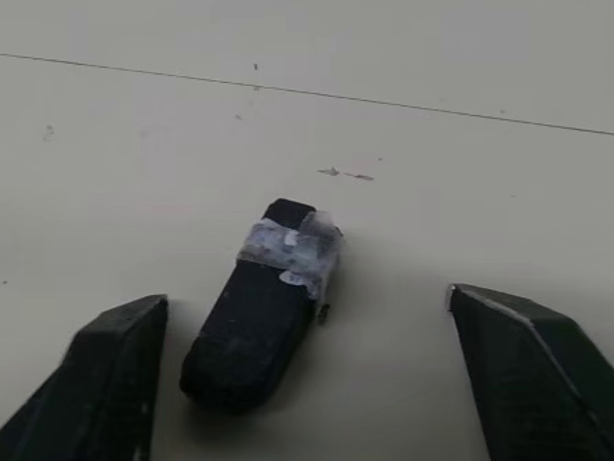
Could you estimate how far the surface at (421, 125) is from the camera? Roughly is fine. 13 cm
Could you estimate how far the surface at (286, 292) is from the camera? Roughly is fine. 9 cm
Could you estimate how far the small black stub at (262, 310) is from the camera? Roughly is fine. 9 cm
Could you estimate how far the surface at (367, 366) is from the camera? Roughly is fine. 10 cm
